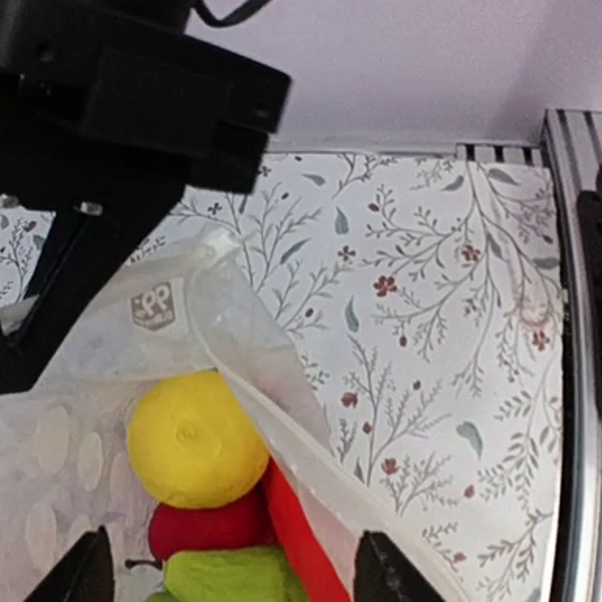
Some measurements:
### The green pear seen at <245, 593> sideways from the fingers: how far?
0.005 m right

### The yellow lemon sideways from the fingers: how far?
0.018 m left

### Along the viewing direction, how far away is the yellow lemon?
~0.251 m

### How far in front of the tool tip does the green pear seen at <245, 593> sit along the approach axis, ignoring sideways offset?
~0.074 m

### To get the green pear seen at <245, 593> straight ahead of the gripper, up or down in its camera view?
down

